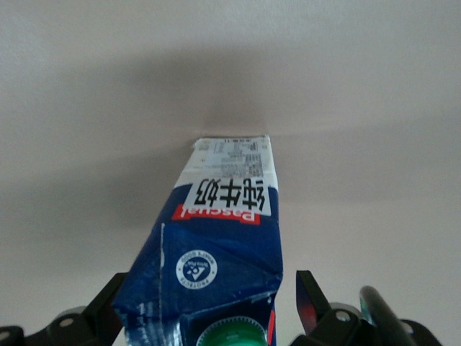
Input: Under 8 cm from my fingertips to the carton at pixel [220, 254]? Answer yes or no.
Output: Yes
